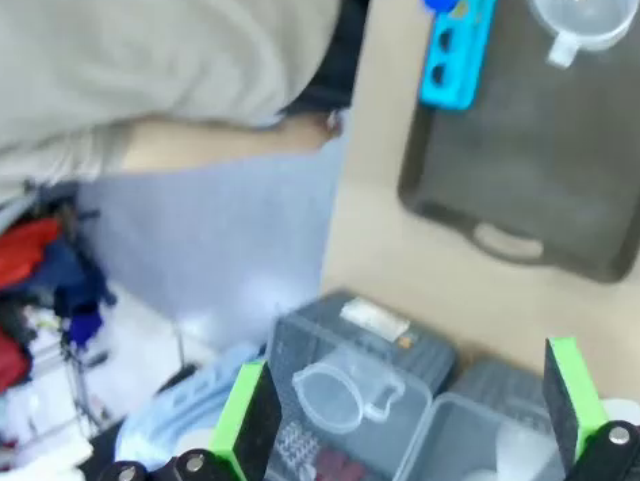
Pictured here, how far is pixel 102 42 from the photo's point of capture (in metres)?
0.416

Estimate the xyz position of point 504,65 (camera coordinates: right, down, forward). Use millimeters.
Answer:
(201, -194, 495)

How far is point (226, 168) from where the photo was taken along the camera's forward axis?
1989 mm

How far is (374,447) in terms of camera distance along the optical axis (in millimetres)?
740

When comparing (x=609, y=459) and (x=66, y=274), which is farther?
(x=66, y=274)

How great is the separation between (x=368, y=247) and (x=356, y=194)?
7.3 cm

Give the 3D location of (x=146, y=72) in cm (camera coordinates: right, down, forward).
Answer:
(-18.4, -17.3, 47.4)

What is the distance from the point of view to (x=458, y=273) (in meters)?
0.596

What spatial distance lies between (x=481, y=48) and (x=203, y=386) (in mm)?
1467

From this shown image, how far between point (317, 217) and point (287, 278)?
308 millimetres

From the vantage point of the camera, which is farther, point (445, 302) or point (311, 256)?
point (311, 256)

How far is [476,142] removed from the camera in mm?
537

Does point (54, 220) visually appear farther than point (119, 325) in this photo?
No

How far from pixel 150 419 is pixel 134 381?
1.566 meters

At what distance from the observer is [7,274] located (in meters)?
2.163

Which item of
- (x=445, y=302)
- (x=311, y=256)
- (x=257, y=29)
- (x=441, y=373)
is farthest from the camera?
(x=311, y=256)

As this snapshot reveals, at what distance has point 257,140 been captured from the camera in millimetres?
708

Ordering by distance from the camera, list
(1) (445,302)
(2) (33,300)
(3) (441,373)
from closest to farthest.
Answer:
(3) (441,373), (1) (445,302), (2) (33,300)

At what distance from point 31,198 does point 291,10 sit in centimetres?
245.0

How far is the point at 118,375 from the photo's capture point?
3.006 m

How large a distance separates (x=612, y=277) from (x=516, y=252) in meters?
0.119

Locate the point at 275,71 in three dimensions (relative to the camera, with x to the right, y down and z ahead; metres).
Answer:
(-0.058, -0.208, 0.583)

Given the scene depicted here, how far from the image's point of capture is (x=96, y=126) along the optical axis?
51.5 centimetres
